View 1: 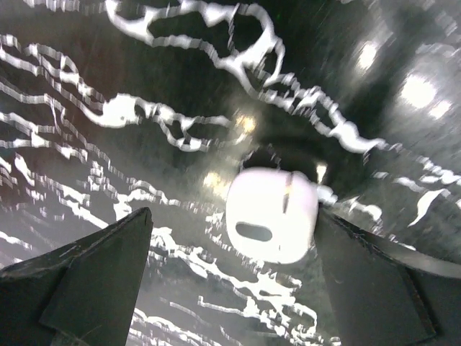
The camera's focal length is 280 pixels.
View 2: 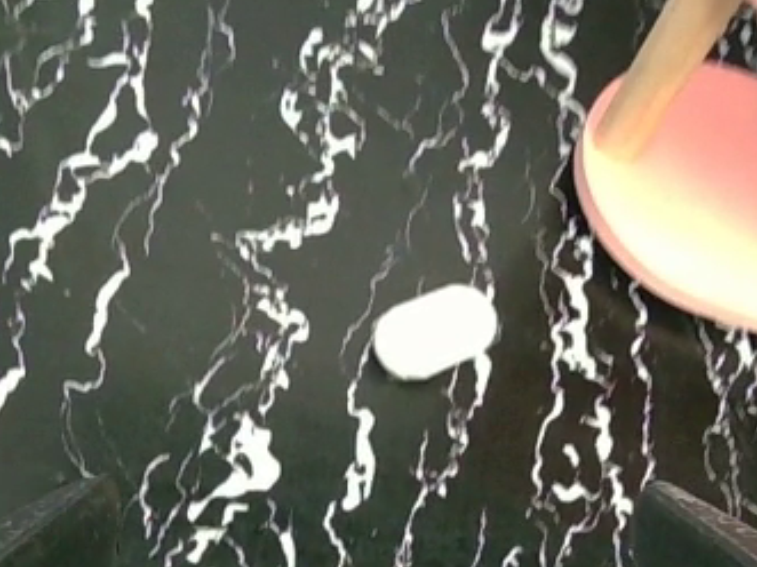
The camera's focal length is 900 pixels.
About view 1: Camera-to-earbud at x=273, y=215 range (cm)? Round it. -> 13
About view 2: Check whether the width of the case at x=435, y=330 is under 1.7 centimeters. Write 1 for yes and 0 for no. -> 0
